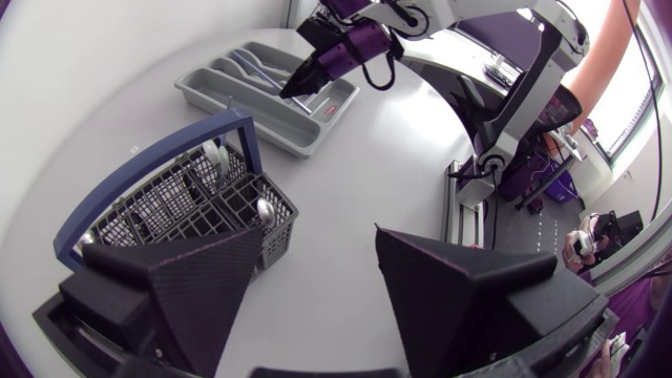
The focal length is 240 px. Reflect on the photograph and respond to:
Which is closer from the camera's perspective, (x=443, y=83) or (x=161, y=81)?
(x=161, y=81)

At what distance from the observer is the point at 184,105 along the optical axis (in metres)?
0.467

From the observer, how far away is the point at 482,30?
44.51 inches

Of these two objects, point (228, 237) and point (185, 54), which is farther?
point (185, 54)

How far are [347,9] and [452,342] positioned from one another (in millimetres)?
343

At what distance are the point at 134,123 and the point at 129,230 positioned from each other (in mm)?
366

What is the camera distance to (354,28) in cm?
28.3

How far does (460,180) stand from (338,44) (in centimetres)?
34.0

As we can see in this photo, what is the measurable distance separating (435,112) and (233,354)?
0.743 metres

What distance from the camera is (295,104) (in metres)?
0.509

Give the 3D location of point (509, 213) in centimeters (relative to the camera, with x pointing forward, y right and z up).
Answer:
(144.9, 144.7, -33.4)

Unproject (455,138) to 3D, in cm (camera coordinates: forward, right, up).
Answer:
(59.4, 36.1, 9.3)

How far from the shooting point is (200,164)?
0.832ft

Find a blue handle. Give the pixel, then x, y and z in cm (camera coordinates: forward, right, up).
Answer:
[148, 158], at (13.0, -12.1, 0.9)

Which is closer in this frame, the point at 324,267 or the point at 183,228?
the point at 183,228

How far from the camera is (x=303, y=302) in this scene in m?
0.289

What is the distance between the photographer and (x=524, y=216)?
146.7 cm

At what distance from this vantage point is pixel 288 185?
1.312ft
